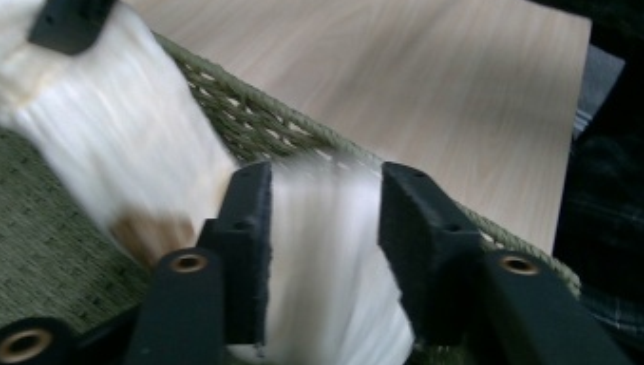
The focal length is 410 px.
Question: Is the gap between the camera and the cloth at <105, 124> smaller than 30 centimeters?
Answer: Yep

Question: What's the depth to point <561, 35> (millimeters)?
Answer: 505

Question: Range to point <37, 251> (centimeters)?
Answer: 24.3

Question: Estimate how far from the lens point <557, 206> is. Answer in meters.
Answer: 0.366

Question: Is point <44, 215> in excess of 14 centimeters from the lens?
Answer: Yep

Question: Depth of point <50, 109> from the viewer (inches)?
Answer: 5.8

